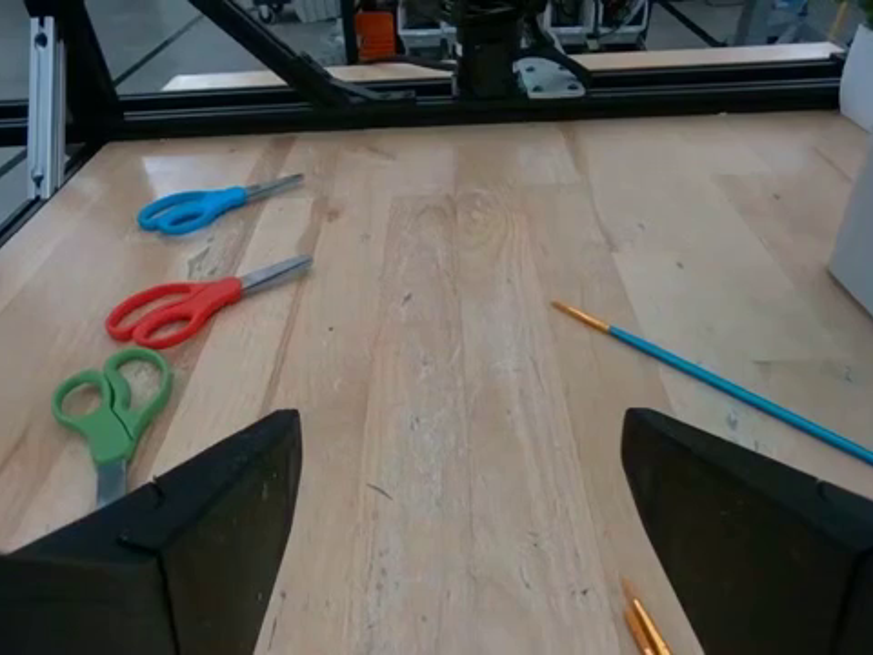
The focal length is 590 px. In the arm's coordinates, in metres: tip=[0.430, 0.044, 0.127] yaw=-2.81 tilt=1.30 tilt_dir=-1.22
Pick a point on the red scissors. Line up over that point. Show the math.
Red scissors: pixel (204, 297)
Spot straight below the gripper: below the image
Offset right in the image ~ -0.135 m
Offset up in the image ~ 0.211 m
Image right, in the arm's axes = (cos(yaw), sin(yaw)) = (cos(-2.81), sin(-2.81)) = (-0.946, -0.326)
Image up, in the arm's axes = (-sin(yaw), cos(yaw)) = (0.326, -0.946)
Move = offset right * image right + offset up * image up = -0.135 * (-0.946, -0.326) + 0.211 * (0.326, -0.946) = (0.196, -0.156) m
Target = tip + move = (0.430, 0.044) + (0.196, -0.156) = (0.626, -0.112) m
Length of the move = sqrt(0.196**2 + (-0.156)**2) = 0.251 m
Lined up before moving (within 0.02 m)? 0.251 >= 0.02, so no
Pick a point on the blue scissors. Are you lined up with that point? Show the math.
Blue scissors: pixel (188, 210)
Spot straight below the gripper: below the image
Offset right in the image ~ -0.175 m
Offset up in the image ~ 0.319 m
Image right, in the arm's axes = (cos(yaw), sin(yaw)) = (cos(-2.81), sin(-2.81)) = (-0.946, -0.326)
Image up, in the arm's axes = (-sin(yaw), cos(yaw)) = (0.326, -0.946)
Move = offset right * image right + offset up * image up = -0.175 * (-0.946, -0.326) + 0.319 * (0.326, -0.946) = (0.270, -0.245) m
Target = tip + move = (0.430, 0.044) + (0.270, -0.245) = (0.700, -0.201) m
Length of the move = sqrt(0.270**2 + (-0.245)**2) = 0.365 m
Lined up (within 0.02 m)? 0.365 >= 0.02, so no
